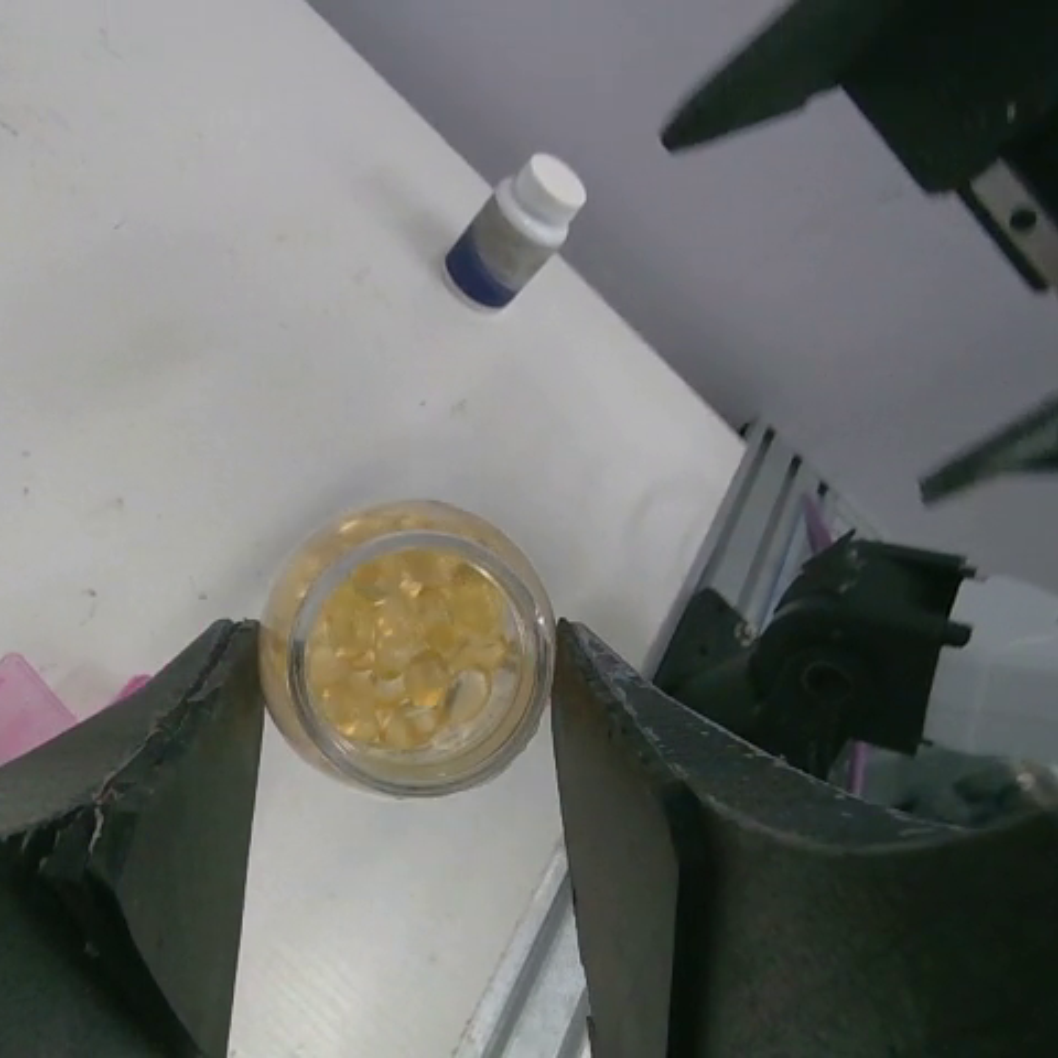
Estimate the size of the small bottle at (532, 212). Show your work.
Real span ~ 9.1 cm
Opposite edges: (463, 292), (570, 169)
Span in pixels = sqrt((570 - 463)**2 + (292 - 169)**2) = 163 px
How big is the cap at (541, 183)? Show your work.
Real span ~ 3.9 cm
Opposite edges: (524, 165), (573, 215)
Span in pixels = sqrt((573 - 524)**2 + (215 - 165)**2) = 70 px
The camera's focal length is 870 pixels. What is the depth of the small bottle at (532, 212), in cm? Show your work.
Distance = focal length * real span / span in pixels = 870 * 9.1 / 163 = 48.6 cm
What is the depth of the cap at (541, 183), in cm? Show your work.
Distance = focal length * real span / span in pixels = 870 * 3.9 / 70 = 48.5 cm
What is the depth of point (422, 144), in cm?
59.3
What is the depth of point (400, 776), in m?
0.116
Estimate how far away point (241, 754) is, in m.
0.113
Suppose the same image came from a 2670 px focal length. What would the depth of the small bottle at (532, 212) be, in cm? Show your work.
Distance = focal length * real span / span in pixels = 2670 * 9.1 / 163 = 149.1 cm
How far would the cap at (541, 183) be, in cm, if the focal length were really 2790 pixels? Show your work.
Distance = focal length * real span / span in pixels = 2790 * 3.9 / 70 = 155.4 cm
